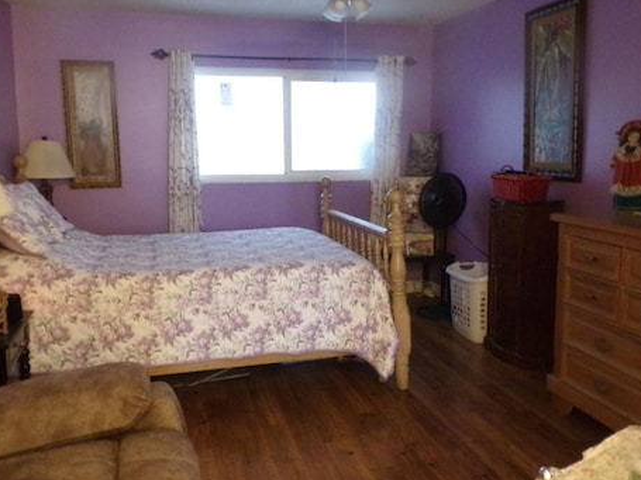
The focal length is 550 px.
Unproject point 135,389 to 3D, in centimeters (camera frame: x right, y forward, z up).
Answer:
(-57, 173, -46)

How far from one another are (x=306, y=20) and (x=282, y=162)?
1211mm

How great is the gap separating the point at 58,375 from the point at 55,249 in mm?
1365

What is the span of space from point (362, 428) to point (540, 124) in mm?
2275

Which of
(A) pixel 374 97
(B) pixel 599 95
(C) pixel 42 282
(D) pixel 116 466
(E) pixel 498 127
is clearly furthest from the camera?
(A) pixel 374 97

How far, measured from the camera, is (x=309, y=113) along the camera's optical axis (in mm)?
4812

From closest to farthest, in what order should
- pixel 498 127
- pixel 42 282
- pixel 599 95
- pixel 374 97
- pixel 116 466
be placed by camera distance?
pixel 116 466 → pixel 42 282 → pixel 599 95 → pixel 498 127 → pixel 374 97

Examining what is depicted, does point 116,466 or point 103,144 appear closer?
point 116,466

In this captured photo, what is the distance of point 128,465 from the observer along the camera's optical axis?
1526 mm

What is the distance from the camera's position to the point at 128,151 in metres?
4.43

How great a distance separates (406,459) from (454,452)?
0.73 ft

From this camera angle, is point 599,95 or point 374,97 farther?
point 374,97

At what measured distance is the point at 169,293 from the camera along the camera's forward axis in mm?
2763

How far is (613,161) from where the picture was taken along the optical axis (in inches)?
111

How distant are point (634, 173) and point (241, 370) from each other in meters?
2.39

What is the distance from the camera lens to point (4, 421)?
1.59 m

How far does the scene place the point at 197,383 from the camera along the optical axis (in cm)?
318

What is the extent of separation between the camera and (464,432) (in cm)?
262

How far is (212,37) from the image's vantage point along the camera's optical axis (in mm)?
4451

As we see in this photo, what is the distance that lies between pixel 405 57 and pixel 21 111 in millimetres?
3170

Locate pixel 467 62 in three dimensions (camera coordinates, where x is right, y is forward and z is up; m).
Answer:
(1.19, 4.43, 1.45)

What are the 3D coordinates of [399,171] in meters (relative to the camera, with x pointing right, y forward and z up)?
(0.70, 4.91, 0.62)

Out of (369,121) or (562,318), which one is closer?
(562,318)
